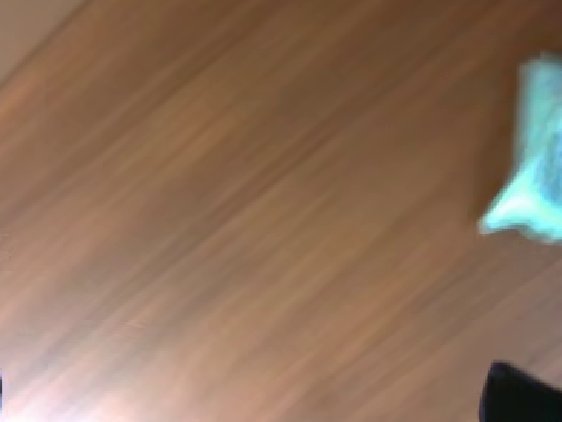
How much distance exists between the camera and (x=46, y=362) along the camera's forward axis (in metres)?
0.414

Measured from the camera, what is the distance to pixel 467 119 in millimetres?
395

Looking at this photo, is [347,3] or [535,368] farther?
[347,3]

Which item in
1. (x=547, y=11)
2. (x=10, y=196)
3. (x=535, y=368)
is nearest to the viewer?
(x=535, y=368)

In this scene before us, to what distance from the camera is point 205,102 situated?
1.392ft

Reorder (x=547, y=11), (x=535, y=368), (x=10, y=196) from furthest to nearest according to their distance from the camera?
(x=10, y=196), (x=547, y=11), (x=535, y=368)

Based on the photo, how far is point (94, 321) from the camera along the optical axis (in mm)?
413

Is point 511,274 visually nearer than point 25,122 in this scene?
Yes

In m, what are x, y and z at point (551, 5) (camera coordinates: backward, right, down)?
(-0.398, 0.208, -0.159)

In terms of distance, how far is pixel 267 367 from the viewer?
1.279 feet

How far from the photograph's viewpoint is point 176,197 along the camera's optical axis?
417 millimetres

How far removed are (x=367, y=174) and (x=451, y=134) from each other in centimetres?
7.1

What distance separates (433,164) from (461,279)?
89 millimetres

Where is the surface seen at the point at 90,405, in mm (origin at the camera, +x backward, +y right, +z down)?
(-404, -159, 162)

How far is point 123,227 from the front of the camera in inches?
16.51

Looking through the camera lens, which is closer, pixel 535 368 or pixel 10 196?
pixel 535 368

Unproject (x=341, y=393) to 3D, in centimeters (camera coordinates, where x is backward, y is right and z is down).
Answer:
(-38.1, 4.4, 13.7)

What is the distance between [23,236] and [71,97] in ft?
0.437

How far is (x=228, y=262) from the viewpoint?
404 mm

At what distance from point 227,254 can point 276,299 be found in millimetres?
53

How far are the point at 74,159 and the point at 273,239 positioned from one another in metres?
0.194

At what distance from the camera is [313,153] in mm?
407

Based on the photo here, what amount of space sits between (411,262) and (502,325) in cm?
7.6
